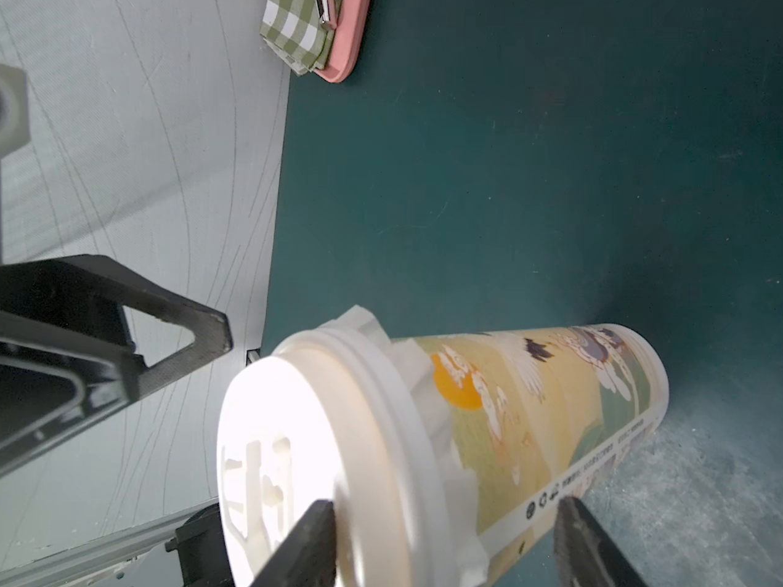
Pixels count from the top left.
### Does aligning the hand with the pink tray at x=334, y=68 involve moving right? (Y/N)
N

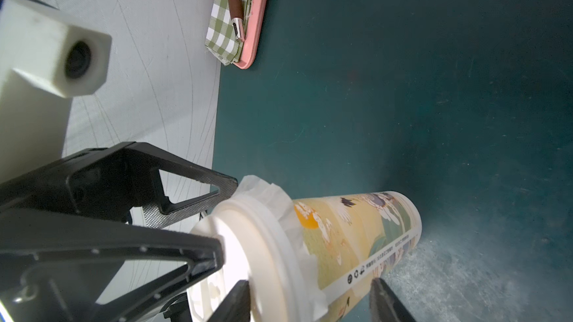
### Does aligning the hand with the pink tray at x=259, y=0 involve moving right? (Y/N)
N

